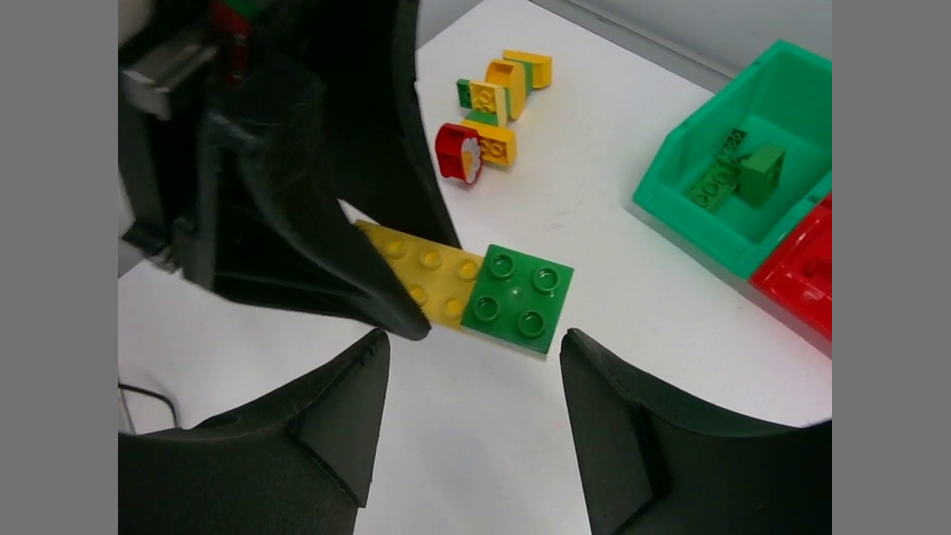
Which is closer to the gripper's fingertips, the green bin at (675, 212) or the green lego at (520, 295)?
The green lego is the closer one.
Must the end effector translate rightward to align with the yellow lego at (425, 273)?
Nope.
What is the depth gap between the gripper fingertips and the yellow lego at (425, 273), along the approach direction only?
Estimated 3.7 centimetres.
